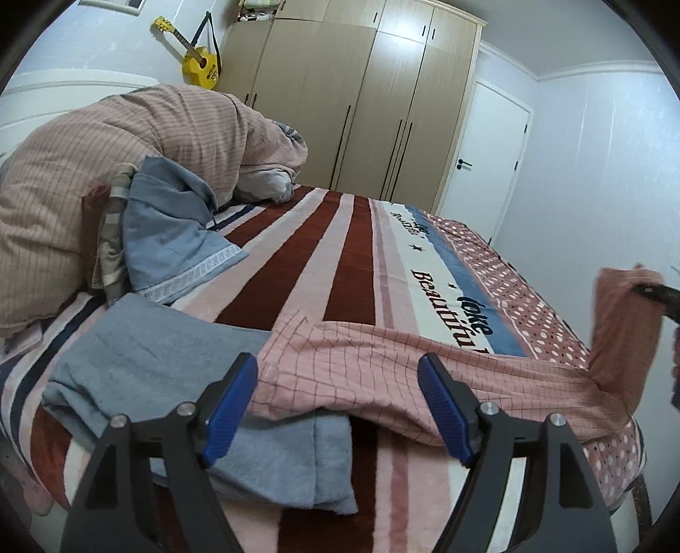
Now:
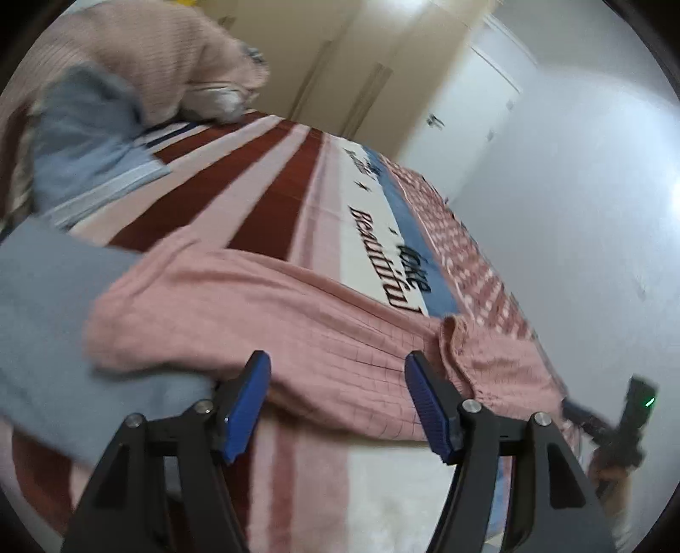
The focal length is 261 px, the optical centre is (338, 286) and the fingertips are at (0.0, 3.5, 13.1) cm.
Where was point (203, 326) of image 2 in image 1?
[334, 381]
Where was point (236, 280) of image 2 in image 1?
[345, 345]
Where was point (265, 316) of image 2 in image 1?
[374, 370]
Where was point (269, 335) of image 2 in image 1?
[381, 382]
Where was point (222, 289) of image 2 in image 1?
[336, 353]
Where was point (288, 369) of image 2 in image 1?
[403, 403]
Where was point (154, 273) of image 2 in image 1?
[284, 344]
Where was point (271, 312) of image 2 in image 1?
[376, 366]
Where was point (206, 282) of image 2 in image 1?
[322, 348]
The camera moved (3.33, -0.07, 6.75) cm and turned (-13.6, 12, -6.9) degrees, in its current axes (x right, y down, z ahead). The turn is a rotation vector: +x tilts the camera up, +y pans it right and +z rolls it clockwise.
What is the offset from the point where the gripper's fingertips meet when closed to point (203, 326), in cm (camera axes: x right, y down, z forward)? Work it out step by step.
In image 1: (334, 381)
Lens distortion: too large to triangulate
Depth ≈ 15.1 cm
Right of the camera ≈ -8.7 cm
Down from the camera ≈ 2.6 cm
Offset = (right, down, depth) − fingertips = (-8.7, 2.6, 15.1) − (0.0, 3.5, 13.1) = (-8.7, -0.9, 2.0) cm
If I closed now, would that point be between the fingertips? no
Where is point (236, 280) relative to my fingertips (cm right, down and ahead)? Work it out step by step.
In image 1: (345, 345)
Lens distortion: too large to triangulate
Depth ≈ 22.3 cm
Right of the camera ≈ -9.1 cm
Down from the camera ≈ -0.5 cm
Offset = (right, down, depth) − fingertips = (-9.1, -0.5, 22.3) − (0.0, 3.5, 13.1) = (-9.1, -4.0, 9.2) cm
If I closed now, would that point be between the fingertips? no
